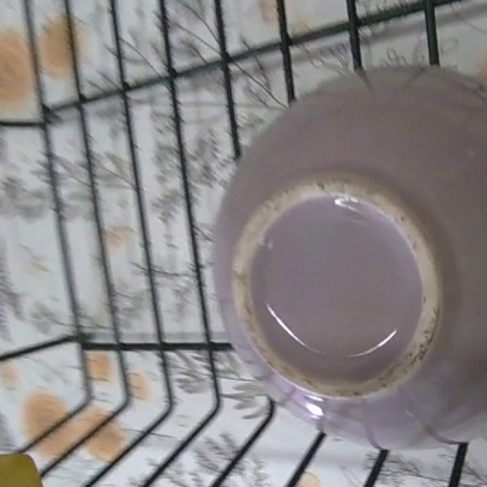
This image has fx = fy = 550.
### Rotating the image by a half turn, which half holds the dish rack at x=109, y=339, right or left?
Right.

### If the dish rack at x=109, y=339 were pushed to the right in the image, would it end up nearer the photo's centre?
Yes.

